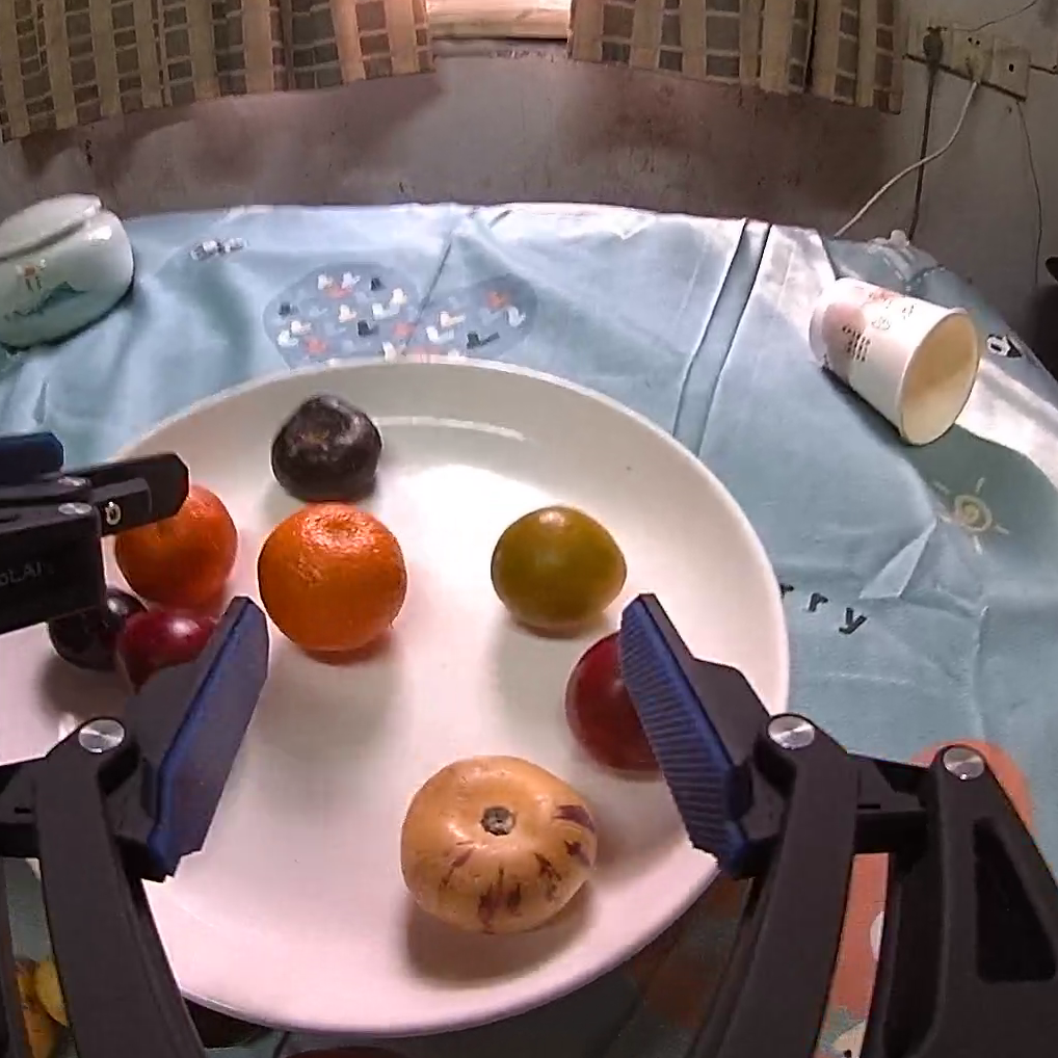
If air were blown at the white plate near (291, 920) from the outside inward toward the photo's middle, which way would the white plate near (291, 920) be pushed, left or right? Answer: right
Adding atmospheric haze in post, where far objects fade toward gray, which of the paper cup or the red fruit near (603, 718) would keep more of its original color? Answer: the red fruit
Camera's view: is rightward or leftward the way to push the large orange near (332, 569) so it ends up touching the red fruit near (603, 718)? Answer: rightward
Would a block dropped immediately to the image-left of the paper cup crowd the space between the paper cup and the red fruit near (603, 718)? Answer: yes
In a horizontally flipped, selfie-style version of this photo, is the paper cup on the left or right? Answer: left
